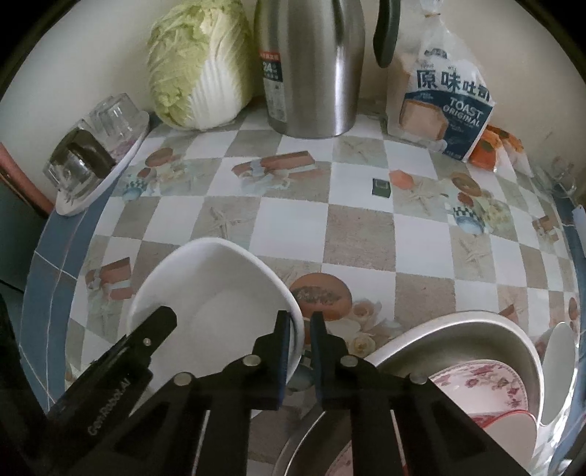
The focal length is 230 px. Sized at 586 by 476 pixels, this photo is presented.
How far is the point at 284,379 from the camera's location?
74 mm

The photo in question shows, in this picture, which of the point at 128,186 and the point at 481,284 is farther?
the point at 128,186

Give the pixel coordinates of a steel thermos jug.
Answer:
(315, 66)

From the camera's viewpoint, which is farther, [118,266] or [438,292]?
[118,266]

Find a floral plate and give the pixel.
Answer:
(487, 385)

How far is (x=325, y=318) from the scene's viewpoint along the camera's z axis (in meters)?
0.173

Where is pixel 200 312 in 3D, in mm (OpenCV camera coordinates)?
(-80, 45, 170)

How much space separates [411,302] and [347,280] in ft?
0.200

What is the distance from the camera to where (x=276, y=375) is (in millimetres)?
73

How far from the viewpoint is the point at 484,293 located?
6.66 inches

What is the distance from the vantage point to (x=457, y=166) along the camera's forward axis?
23.2 centimetres

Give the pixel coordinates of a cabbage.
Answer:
(198, 62)

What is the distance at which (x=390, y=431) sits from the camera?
0.143 ft

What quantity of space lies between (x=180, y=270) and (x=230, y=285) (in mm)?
42

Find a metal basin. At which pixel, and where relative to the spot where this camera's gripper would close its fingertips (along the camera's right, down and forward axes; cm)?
(458, 337), offset (9.9, 1.3, -2.2)

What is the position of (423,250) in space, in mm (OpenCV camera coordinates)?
(120, -7, 190)

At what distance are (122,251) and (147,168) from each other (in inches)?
5.19

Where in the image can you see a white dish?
(557, 366)

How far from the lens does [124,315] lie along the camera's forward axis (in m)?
0.177

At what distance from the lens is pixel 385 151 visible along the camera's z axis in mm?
241

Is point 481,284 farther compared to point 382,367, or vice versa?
point 481,284

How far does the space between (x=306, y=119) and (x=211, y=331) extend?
24.9cm
